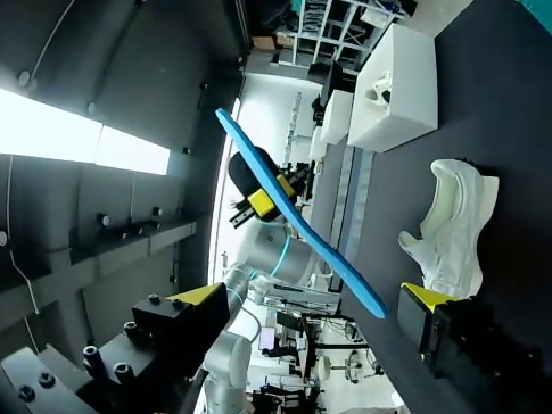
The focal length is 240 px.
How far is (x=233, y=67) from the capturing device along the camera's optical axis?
4710 mm

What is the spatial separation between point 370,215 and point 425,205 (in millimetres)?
380

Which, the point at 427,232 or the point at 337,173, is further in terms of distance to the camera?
the point at 337,173

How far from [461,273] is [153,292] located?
488.0 cm

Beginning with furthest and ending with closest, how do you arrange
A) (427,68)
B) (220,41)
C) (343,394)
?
(220,41) > (343,394) > (427,68)

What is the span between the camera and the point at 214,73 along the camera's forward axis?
471.3cm

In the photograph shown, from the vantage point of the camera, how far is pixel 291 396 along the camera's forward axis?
3.34 meters

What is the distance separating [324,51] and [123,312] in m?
6.06

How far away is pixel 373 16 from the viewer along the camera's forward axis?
2.35 meters

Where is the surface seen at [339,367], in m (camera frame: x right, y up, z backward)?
(0.686, -1.968, -2.349)

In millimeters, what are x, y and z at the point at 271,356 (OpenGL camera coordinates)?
(-203, -3002, -4148)

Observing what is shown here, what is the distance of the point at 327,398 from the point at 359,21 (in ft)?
21.43

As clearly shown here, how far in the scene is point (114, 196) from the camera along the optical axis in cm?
270.9

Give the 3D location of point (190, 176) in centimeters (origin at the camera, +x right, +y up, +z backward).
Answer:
(-187.0, 63.4, -494.7)

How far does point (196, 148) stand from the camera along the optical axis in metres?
4.88

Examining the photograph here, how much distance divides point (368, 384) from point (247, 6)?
6.09 m

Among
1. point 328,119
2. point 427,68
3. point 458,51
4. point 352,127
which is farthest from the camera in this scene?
point 328,119

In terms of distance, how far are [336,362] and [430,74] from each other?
3.77m

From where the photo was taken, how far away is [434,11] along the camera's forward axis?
4.623ft

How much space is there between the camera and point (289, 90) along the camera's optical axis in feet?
15.37

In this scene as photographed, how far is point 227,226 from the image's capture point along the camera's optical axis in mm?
5057

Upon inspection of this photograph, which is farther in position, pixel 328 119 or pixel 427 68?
pixel 328 119

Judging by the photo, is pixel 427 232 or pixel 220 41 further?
pixel 220 41
